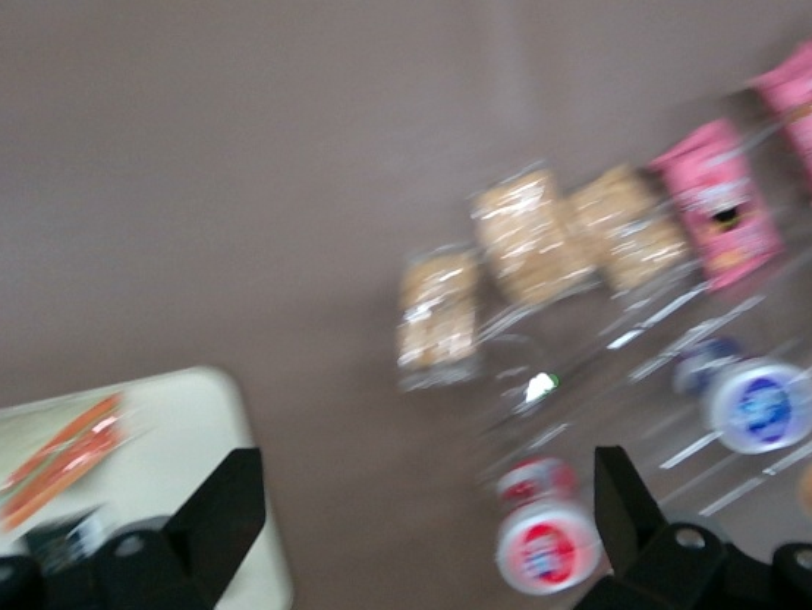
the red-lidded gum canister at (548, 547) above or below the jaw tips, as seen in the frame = below
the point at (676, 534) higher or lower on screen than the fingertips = lower
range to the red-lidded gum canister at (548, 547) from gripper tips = 252 mm
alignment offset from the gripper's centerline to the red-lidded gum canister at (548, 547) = right by 60 mm, down by 157 mm
